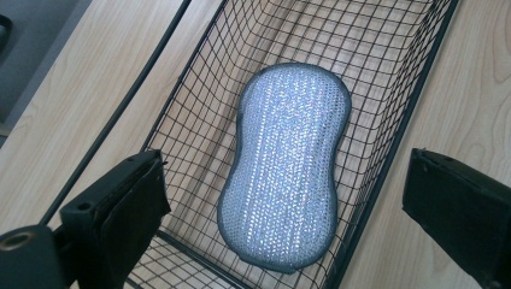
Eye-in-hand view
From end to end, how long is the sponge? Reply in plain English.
Physically, the sponge is about 16.6 centimeters in length.
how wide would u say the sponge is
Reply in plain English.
The span of the sponge from edge to edge is 7.9 centimeters.
